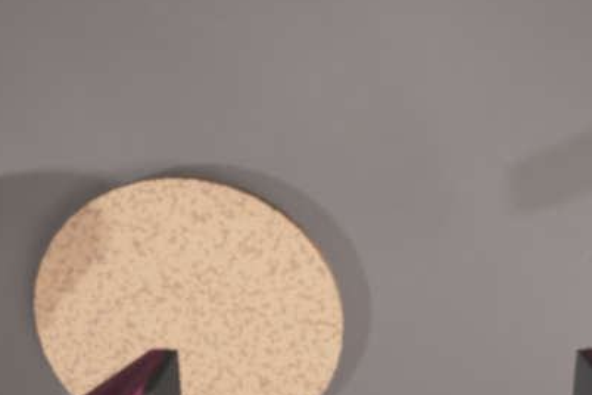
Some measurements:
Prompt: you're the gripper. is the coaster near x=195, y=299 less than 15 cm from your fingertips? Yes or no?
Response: Yes.

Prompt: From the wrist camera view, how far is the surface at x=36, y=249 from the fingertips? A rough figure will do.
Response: 11 cm away.

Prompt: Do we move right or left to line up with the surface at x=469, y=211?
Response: Going by the photo, right.

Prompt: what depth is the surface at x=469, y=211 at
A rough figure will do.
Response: The depth is 16 cm.

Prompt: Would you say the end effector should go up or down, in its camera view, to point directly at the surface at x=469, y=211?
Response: The answer is up.

